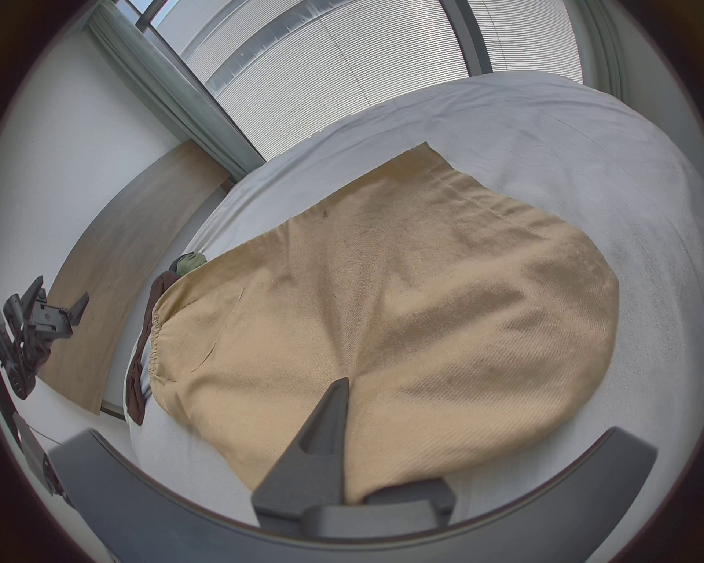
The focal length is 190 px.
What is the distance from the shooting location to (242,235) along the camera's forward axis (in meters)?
0.370

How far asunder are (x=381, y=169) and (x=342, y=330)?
0.142 metres

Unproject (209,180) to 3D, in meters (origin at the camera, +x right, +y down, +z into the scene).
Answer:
(-0.884, -0.626, 0.922)

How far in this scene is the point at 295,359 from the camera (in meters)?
0.101

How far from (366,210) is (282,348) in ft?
0.385

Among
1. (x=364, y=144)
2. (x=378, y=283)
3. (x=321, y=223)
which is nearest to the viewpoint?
(x=378, y=283)

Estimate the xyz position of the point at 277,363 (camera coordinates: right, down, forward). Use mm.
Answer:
(-44, 49, 104)

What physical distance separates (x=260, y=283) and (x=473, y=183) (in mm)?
198

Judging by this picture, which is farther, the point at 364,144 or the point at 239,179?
the point at 239,179

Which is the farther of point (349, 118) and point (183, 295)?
point (349, 118)

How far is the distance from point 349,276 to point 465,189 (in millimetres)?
100

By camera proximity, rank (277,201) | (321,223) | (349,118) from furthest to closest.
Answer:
(349,118)
(277,201)
(321,223)

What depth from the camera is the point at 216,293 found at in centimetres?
19.9

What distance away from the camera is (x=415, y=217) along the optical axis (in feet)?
0.387

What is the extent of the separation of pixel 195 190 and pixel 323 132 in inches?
31.51

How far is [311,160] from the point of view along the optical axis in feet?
1.442

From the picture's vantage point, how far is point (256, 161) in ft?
3.316

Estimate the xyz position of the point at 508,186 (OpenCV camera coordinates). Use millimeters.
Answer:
(133, -81, 122)

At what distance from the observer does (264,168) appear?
2.831 ft

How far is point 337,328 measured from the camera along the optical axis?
0.102 m

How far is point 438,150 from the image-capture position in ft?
0.660

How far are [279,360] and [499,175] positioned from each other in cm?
23.3

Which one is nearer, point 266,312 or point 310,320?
point 310,320
